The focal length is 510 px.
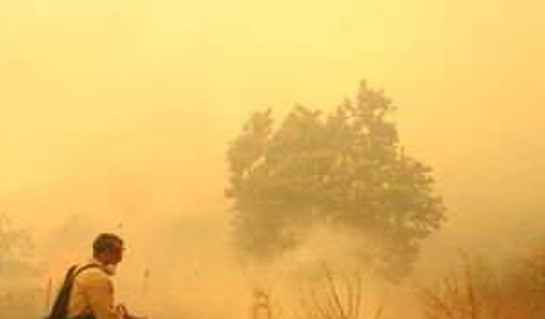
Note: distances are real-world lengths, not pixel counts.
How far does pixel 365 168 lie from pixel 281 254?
6391 mm

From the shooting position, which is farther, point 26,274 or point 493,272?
point 26,274

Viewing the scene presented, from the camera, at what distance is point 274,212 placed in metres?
25.5

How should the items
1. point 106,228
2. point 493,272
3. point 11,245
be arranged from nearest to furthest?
1. point 493,272
2. point 11,245
3. point 106,228

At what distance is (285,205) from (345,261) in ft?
13.4

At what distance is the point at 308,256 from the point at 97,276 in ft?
68.4

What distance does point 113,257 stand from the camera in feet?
18.8

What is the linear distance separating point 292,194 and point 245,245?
187 inches

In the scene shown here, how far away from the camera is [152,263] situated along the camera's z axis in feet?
174

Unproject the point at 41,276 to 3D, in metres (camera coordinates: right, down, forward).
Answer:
(-21.68, 11.45, 53.00)

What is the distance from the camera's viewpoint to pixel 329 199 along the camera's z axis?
81.3 feet

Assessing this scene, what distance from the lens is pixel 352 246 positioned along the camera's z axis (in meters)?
24.8

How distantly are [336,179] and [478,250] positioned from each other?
37.0 feet

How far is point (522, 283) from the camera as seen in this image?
1636 cm

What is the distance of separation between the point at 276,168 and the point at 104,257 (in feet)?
65.4

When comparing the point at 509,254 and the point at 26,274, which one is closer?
the point at 509,254

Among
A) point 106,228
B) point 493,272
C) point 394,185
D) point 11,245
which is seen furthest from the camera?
point 106,228

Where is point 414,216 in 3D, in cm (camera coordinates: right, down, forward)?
(708, 281, 2442)

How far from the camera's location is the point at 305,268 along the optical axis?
84.5 ft

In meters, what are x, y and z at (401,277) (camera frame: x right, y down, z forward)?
(6.46, 5.88, 24.36)

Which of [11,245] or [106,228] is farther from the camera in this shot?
[106,228]

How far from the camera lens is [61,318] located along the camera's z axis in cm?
541

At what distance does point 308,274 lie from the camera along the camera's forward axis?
83.9 feet
